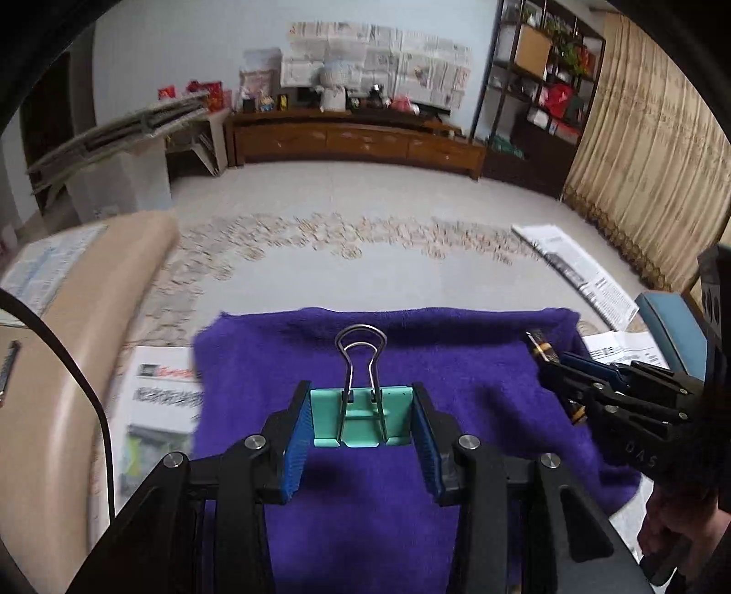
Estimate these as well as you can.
Input: Can you tell how far the spot at pixel (532, 219) is from the camera? Report lengths in m. Tell me briefly.
Output: About 1.59 meters from the camera.
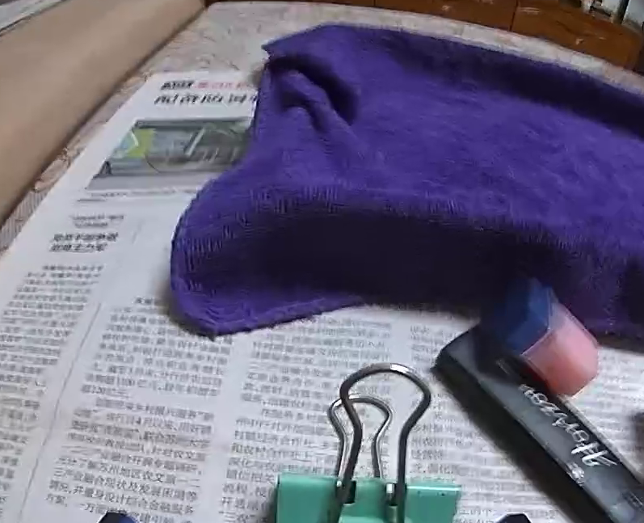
Input: Can you tell how far the spot at pixel (31, 52) is from the camera? Report lengths in m. Tell me briefly.
Output: About 0.26 meters from the camera.
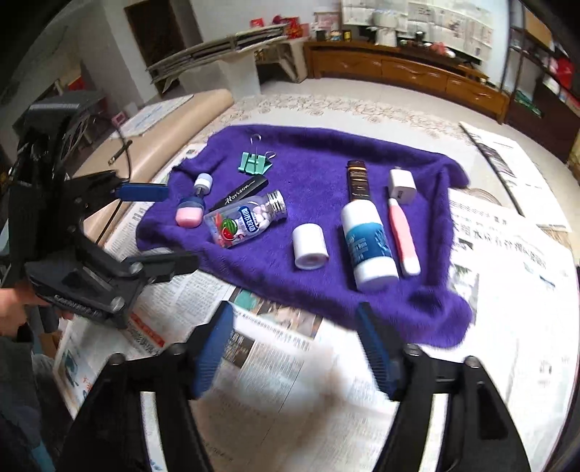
Input: Can you tell how far the spot at pixel (268, 296) is from the camera? Report lengths in m. Tell me briefly.
Output: About 0.20 meters from the camera.
